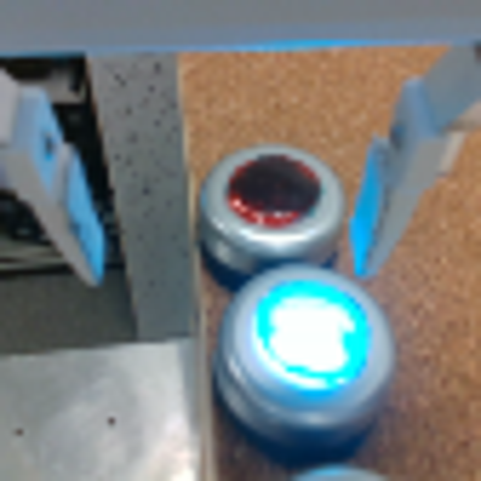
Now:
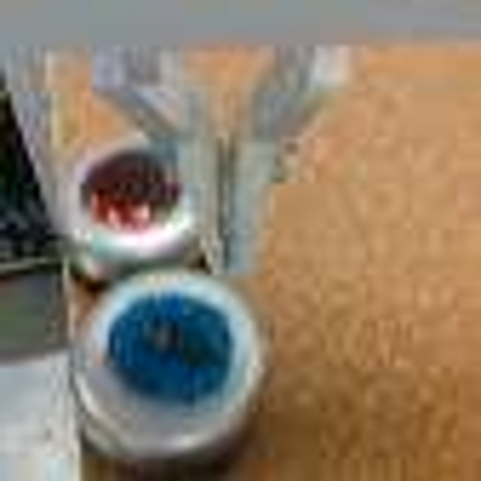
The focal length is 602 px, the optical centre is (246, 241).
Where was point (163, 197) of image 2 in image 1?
[300, 203]
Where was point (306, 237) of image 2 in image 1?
[421, 253]
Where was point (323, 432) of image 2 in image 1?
[439, 433]
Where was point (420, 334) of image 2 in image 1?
out of view
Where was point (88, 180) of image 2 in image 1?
[233, 181]
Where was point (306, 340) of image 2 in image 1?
[421, 347]
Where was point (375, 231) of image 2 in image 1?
out of view
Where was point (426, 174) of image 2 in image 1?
out of view
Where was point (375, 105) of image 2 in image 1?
out of view
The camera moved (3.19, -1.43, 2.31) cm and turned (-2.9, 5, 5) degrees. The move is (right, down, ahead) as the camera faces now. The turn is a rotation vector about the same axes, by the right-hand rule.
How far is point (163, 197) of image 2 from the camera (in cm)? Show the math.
In image 1: (300, 203)
Lens distortion: small
Corrected for the turn = (300, 203) rotated by (2.9, -5, -5) degrees = (243, 170)
Parallax in x = 243 - 163 = 80 px
Pixels from centre = 243 - 246 = -3 px
Depth = (focal length × move right - pixels from centre × move ahead) / parallax = (602 × 3.19 - (-3) × 2.31) / 80 = (1920.38 - (-6.93)) / 80 = 1927.31 / 80 = 24.1 cm
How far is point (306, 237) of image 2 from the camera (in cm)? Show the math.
In image 1: (421, 253)
Lens distortion: small
Corrected for the turn = (421, 253) rotated by (2.9, -5, -5) degrees = (365, 210)
Parallax in x = 365 - 306 = 59 px
Pixels from centre = 365 - 246 = 119 px
Depth = (focal length × move right - pixels from centre × move ahead) / parallax = (602 × 3.19 - 119 × 2.31) / 59 = (1920.38 - 274.89) / 59 = 1645.49 / 59 = 27.9 cm
